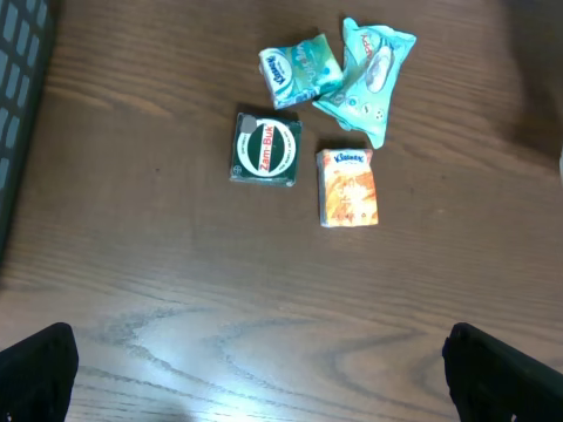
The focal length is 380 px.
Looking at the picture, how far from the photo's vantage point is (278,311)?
0.38m

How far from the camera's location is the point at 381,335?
15.38 inches

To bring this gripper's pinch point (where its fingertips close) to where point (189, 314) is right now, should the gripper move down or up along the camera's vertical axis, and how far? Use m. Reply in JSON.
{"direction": "down", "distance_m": 0.067}

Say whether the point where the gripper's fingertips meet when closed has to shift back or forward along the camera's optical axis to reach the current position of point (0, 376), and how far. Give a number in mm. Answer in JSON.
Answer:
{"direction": "back", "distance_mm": 29}

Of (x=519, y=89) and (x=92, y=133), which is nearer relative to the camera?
(x=92, y=133)

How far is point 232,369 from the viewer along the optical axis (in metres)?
0.37

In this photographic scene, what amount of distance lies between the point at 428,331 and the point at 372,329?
0.06 metres

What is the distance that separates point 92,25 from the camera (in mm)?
367

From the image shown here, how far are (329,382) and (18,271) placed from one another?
318 millimetres

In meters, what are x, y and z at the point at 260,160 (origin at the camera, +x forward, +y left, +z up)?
(0.360, 0.020, 0.048)

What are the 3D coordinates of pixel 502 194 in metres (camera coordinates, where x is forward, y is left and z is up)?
(0.422, -0.236, 0.018)

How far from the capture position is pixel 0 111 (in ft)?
0.90

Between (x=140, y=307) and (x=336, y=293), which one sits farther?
(x=336, y=293)

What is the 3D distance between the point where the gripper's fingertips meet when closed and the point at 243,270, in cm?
28.2

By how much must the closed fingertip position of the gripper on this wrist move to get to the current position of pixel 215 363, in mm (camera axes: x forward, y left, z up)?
(269, 58, -114)

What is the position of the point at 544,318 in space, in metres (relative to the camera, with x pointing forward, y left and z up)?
(0.419, -0.279, -0.114)

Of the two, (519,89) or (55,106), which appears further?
(519,89)

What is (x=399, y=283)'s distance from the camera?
1.303ft

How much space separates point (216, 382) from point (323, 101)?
29.0 centimetres

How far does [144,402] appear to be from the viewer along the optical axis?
0.35m

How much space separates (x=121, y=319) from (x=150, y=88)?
228mm

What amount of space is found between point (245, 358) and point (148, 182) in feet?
0.64

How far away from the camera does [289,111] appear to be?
0.39 meters

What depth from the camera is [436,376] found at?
1.300ft

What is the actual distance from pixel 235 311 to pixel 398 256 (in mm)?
175
